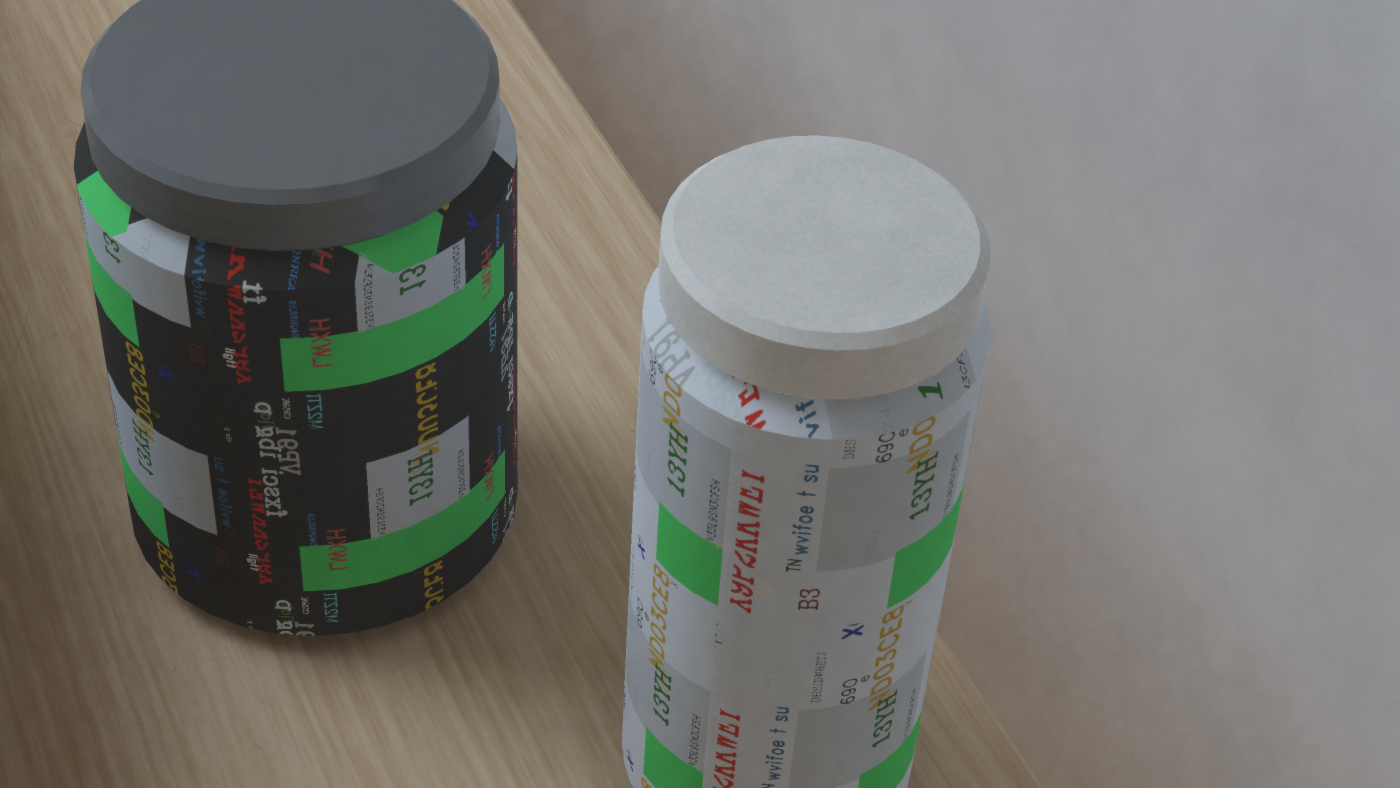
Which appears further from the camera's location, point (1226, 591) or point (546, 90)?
point (1226, 591)

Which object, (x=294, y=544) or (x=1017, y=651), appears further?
(x=1017, y=651)

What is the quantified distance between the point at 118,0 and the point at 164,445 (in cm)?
25.0

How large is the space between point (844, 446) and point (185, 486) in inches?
6.42

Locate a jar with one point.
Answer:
(306,300)

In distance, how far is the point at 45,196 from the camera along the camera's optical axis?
63.0 cm

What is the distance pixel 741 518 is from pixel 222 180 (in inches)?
4.60

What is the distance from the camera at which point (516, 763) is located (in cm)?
50.2

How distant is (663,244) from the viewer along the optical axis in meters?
0.40

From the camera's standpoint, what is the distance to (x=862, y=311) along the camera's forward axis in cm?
39.0

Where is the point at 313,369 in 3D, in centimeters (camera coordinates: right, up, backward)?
(-7.6, 0.5, -46.3)

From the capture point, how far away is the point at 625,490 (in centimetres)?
56.2

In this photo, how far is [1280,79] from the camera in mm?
671

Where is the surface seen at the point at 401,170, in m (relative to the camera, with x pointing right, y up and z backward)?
(-0.056, 0.042, -0.445)

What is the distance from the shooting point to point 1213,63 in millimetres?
699

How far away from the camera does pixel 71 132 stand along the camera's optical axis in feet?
2.13

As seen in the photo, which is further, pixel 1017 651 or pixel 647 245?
pixel 1017 651

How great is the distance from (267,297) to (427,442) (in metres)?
0.06
